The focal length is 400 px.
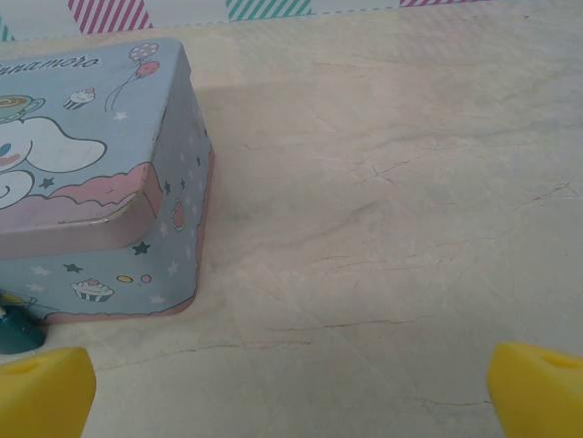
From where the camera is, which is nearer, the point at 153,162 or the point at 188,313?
the point at 153,162

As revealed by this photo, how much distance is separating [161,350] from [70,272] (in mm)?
53

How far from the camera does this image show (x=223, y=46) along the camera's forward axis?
1.182 feet

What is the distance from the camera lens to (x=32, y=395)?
7.3 centimetres

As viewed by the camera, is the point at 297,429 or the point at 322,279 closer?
the point at 297,429

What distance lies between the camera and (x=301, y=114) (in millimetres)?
281

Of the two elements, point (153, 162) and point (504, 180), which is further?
point (504, 180)

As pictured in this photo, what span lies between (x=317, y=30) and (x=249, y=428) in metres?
0.330

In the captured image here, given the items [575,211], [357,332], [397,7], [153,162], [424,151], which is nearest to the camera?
[153,162]

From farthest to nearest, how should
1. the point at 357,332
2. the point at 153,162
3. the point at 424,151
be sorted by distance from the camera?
the point at 424,151
the point at 357,332
the point at 153,162

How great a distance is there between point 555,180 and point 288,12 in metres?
0.309

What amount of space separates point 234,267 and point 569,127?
0.219 m

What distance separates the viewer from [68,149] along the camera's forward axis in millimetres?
157

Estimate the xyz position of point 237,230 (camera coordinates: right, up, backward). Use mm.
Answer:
(-30, -6, -218)

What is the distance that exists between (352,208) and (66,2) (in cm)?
40.7

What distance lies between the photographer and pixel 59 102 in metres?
0.181

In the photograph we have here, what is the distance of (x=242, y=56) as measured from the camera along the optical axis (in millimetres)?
345

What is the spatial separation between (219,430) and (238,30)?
1.143 feet

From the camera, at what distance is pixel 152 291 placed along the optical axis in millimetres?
172

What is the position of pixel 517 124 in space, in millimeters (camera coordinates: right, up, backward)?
(142, 60, -249)

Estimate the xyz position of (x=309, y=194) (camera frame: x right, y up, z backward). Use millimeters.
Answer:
(10, 14, -229)

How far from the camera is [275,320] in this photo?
181 millimetres

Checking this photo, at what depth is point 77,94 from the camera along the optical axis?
0.602 ft
